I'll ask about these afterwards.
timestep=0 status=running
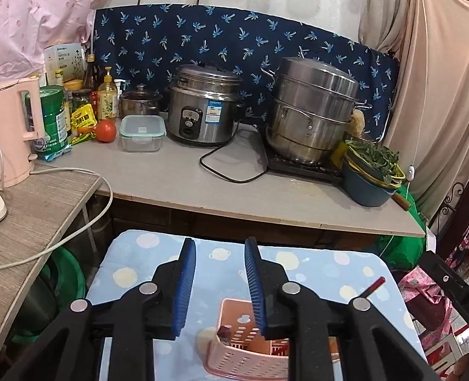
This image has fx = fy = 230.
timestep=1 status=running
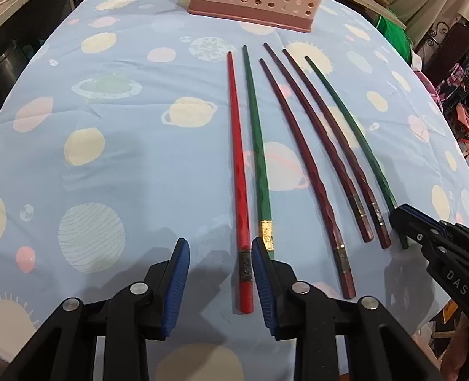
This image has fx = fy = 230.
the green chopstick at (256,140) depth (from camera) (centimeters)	17.7
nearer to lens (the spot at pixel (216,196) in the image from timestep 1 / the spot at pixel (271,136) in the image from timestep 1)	spot at pixel (216,196) in the image from timestep 1
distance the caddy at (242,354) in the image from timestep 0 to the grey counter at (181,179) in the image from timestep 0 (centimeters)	47.8
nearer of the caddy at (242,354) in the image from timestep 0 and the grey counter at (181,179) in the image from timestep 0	caddy
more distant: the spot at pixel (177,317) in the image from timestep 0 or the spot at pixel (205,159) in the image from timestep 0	spot at pixel (205,159) in the image from timestep 0
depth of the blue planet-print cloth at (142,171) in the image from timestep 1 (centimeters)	15.1
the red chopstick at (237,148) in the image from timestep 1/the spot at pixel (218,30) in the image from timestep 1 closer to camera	red chopstick at (237,148) in the image from timestep 1
